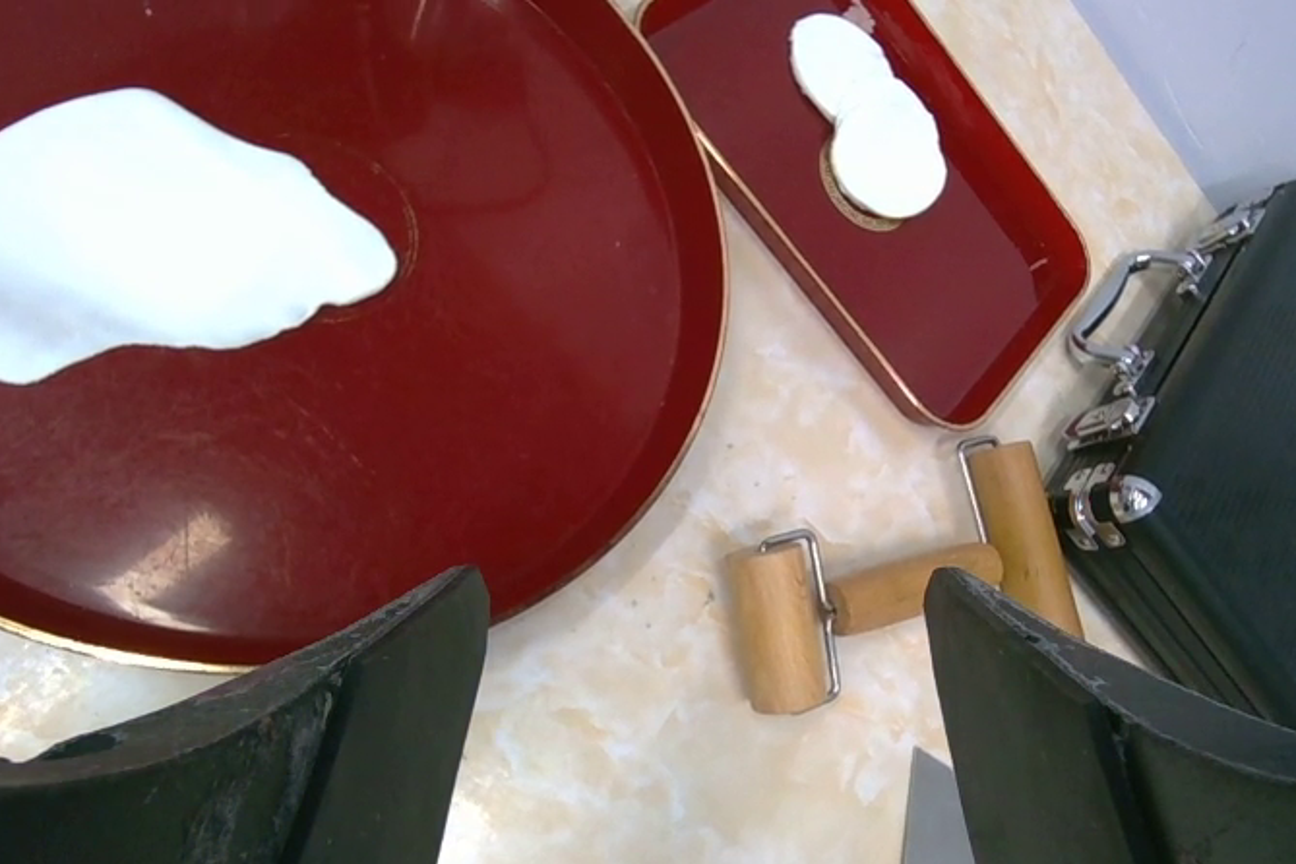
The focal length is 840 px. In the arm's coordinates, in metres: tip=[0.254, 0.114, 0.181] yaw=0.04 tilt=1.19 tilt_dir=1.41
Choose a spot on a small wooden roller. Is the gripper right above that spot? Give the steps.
Small wooden roller: at (799, 609)
Spot straight below the gripper: (495, 645)
Gap right in the picture ≈ 0.108 m
Gap up in the picture ≈ 0.016 m
Picture right, in the arm's axes = (cos(yaw), sin(yaw)) = (cos(0.04), sin(0.04)) = (0.999, 0.040)
Picture up, in the arm's axes = (-sin(yaw), cos(yaw)) = (-0.040, 0.999)
Move = gap right × picture right + gap up × picture up = 0.108 × (0.999, 0.040) + 0.016 × (-0.040, 0.999) = (0.107, 0.020) m
Goal = tip + move = (0.254, 0.114) + (0.107, 0.020) = (0.361, 0.134) m
Length of the move = √(0.107² + 0.020²) = 0.109 m
Lined up (within 0.02 m)? 0.109 ≥ 0.02, so no
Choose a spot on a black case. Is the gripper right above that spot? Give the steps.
Black case: at (1250, 483)
Spot straight below the gripper: (495, 645)
Gap right in the picture ≈ 0.341 m
Gap up in the picture ≈ 0.084 m
Picture right, in the arm's axes = (cos(yaw), sin(yaw)) = (cos(0.04), sin(0.04)) = (0.999, 0.040)
Picture up, in the arm's axes = (-sin(yaw), cos(yaw)) = (-0.040, 0.999)
Move = gap right × picture right + gap up × picture up = 0.341 × (0.999, 0.040) + 0.084 × (-0.040, 0.999) = (0.337, 0.098) m
Goal = tip + move = (0.254, 0.114) + (0.337, 0.098) = (0.591, 0.212) m
Length of the move = √(0.337² + 0.098²) = 0.351 m
Lined up (within 0.02 m)? 0.351 ≥ 0.02, so no
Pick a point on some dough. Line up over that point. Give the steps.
Dough: at (121, 231)
Spot straight below the gripper: (495, 645)
Gap right in the picture ≈ -0.128 m
Gap up in the picture ≈ 0.122 m
Picture right, in the arm's axes = (cos(yaw), sin(yaw)) = (cos(0.04), sin(0.04)) = (0.999, 0.040)
Picture up, in the arm's axes = (-sin(yaw), cos(yaw)) = (-0.040, 0.999)
Move = gap right × picture right + gap up × picture up = -0.128 × (0.999, 0.040) + 0.122 × (-0.040, 0.999) = (-0.133, 0.117) m
Goal = tip + move = (0.254, 0.114) + (-0.133, 0.117) = (0.121, 0.231) m
Length of the move = √((-0.133)² + 0.117²) = 0.177 m
Lined up before moving (within 0.02 m)? 0.177 ≥ 0.02, so no
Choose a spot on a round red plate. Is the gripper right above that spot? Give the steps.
Round red plate: at (177, 504)
Spot straight below the gripper: (495, 645)
Gap right in the picture ≈ -0.101 m
Gap up in the picture ≈ 0.039 m
Picture right, in the arm's axes = (cos(yaw), sin(yaw)) = (cos(0.04), sin(0.04)) = (0.999, 0.040)
Picture up, in the arm's axes = (-sin(yaw), cos(yaw)) = (-0.040, 0.999)
Move = gap right × picture right + gap up × picture up = -0.101 × (0.999, 0.040) + 0.039 × (-0.040, 0.999) = (-0.102, 0.035) m
Goal = tip + move = (0.254, 0.114) + (-0.102, 0.035) = (0.152, 0.149) m
Length of the move = √((-0.102)² + 0.035²) = 0.108 m
Lined up (within 0.02 m)? 0.108 ≥ 0.02, so no
